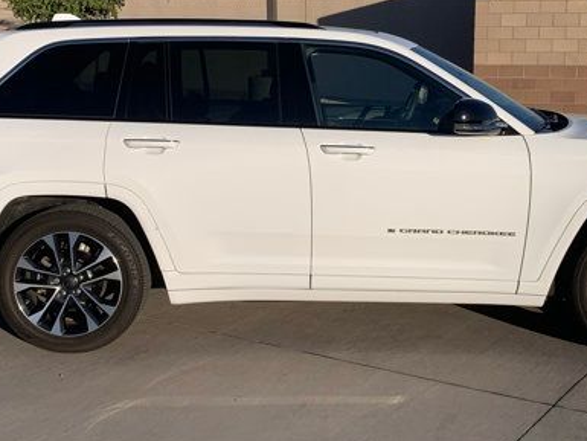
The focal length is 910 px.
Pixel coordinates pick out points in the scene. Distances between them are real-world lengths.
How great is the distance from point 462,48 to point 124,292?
1461 centimetres

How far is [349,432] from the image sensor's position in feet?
14.1

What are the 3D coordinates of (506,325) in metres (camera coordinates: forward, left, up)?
(5.78, -1.35, -0.67)

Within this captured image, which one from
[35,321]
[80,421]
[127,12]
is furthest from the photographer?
[127,12]

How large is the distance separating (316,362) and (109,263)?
131 centimetres

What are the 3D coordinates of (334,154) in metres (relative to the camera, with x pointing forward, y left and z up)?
(5.02, -0.23, 0.36)

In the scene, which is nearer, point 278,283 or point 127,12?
point 278,283

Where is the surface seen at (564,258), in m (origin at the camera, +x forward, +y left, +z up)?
(5.19, -1.56, -0.22)

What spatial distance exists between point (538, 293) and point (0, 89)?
3300mm

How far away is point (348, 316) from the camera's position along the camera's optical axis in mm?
6014

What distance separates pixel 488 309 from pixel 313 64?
6.94ft

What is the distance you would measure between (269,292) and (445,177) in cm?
120

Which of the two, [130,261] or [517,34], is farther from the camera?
[517,34]

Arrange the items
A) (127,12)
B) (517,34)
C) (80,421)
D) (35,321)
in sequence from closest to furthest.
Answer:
(80,421)
(35,321)
(517,34)
(127,12)

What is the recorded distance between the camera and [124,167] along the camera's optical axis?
5150mm

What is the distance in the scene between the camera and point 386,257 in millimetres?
5118

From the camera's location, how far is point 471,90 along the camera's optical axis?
515 cm

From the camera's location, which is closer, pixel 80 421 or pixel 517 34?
pixel 80 421

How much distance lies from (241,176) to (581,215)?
1.90 meters

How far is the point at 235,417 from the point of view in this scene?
4491 mm

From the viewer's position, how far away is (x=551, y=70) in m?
14.7

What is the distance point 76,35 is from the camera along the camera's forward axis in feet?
17.7

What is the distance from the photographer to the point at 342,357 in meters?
5.25
